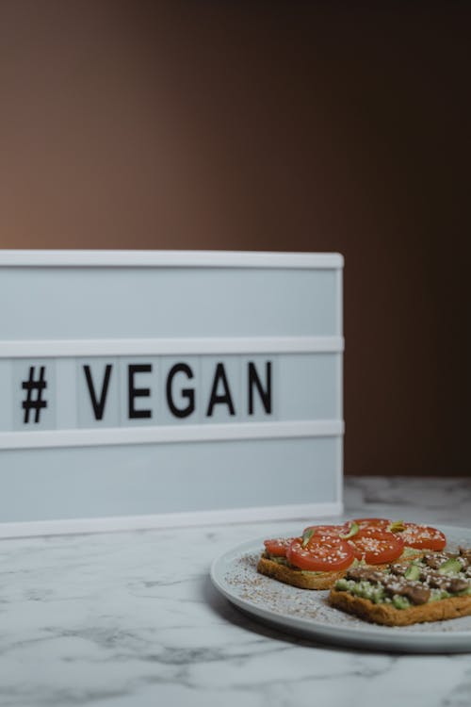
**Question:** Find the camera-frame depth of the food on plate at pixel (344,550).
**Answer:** About 90.9 centimeters.

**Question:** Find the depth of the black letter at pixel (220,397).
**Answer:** About 112.0 centimeters.

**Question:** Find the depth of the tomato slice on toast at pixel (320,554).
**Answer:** About 90.1 centimeters.

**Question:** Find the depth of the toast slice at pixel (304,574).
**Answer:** About 89.1 centimeters.

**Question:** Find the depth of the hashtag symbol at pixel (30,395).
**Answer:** About 107.5 centimeters.

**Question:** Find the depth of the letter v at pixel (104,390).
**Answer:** About 109.0 centimeters.

